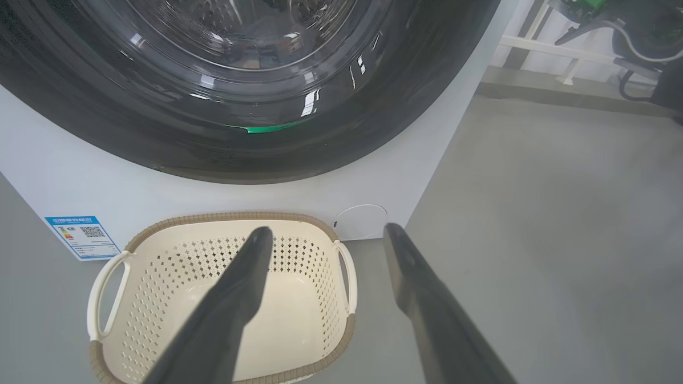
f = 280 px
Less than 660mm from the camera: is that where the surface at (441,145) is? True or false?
true
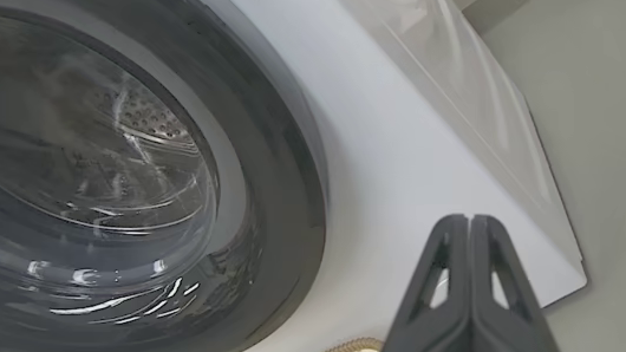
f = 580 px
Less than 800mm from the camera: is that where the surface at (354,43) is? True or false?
true
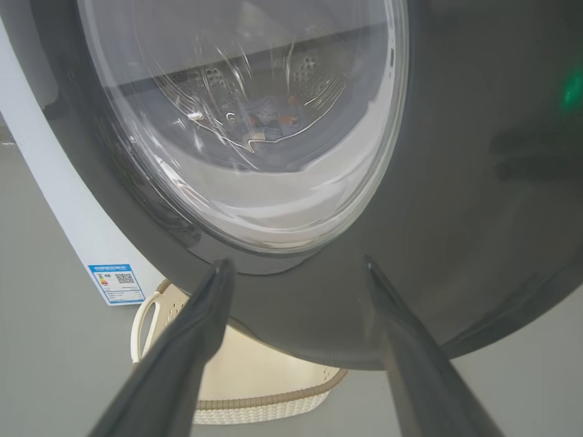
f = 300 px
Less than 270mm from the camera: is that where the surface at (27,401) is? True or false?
false
